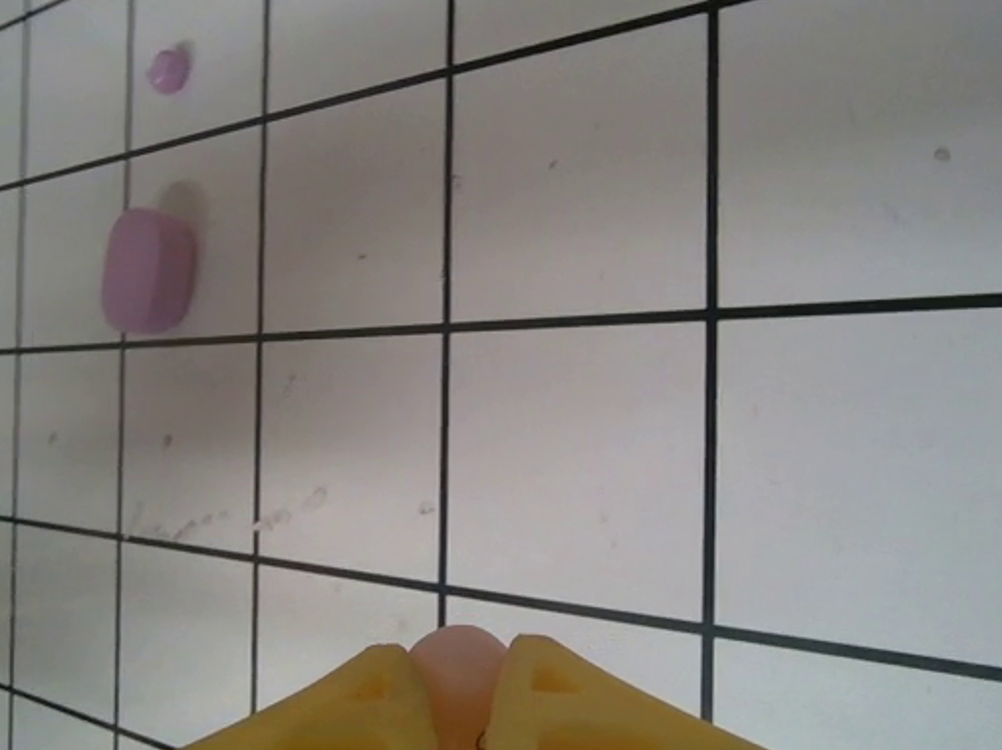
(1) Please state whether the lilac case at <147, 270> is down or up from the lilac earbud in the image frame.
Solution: down
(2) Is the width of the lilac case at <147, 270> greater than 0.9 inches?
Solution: yes
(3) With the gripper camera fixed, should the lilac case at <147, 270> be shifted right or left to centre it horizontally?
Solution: right
